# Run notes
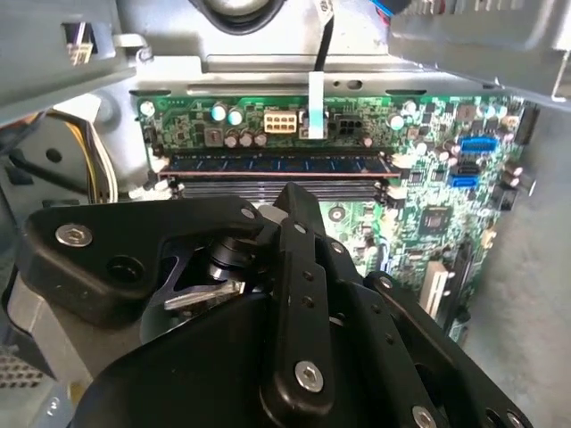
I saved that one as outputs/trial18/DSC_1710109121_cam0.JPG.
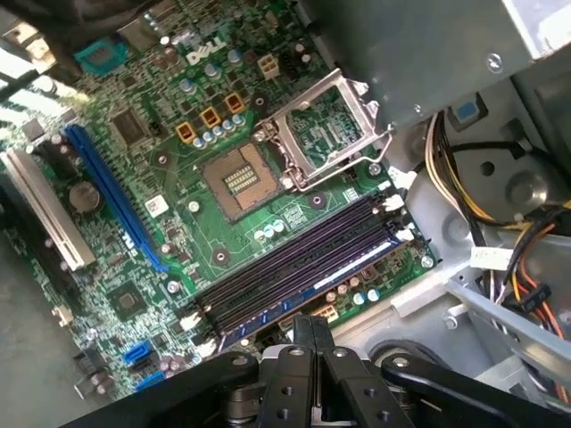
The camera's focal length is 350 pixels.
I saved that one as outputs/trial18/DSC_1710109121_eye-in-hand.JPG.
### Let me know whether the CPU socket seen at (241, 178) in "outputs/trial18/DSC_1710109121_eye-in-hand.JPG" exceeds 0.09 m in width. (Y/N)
N

